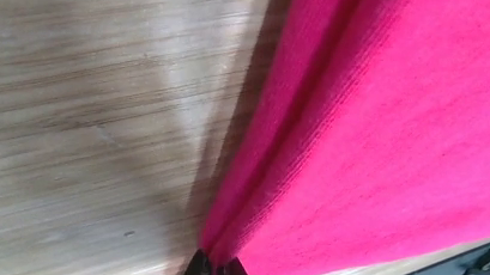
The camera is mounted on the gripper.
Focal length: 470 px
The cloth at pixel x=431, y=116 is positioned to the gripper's right.
